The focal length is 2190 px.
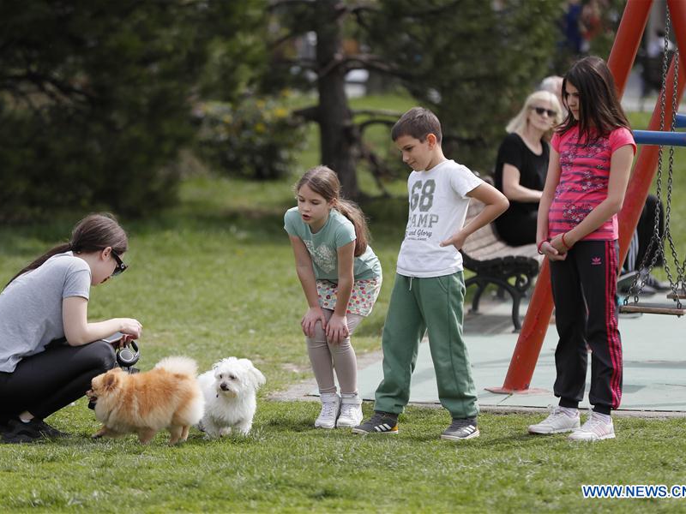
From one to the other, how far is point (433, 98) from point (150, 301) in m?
8.36

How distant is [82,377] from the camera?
10.5m

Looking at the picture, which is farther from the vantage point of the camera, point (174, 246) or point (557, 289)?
point (174, 246)

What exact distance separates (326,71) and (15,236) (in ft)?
16.2

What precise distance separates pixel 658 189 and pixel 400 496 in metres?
3.39

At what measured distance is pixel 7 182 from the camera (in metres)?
27.0

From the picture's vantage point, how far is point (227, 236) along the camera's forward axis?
28586 mm

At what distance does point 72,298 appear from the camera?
1031 cm

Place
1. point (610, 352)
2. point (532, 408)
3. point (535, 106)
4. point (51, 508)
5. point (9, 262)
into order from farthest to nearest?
point (9, 262)
point (535, 106)
point (532, 408)
point (610, 352)
point (51, 508)

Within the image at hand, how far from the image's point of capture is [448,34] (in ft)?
88.8

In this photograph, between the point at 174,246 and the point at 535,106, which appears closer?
the point at 535,106

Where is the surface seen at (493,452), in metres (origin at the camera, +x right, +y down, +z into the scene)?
(0.66, 0.86, 9.63)

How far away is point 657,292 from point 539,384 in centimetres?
653

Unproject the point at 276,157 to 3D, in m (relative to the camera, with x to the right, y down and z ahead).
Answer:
(-1.16, -1.74, 38.15)

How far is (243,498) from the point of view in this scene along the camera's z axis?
27.1 ft

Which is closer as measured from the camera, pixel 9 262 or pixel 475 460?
pixel 475 460

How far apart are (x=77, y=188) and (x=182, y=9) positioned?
2.66 m

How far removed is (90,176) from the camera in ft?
90.5

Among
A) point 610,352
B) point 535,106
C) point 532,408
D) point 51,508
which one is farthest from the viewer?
point 535,106

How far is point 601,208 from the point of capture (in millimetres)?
9803

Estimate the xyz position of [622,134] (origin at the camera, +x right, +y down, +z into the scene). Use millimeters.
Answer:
(1259, -555, 9890)

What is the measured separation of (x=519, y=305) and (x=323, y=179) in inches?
267

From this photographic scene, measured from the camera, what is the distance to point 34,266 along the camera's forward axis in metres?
10.9
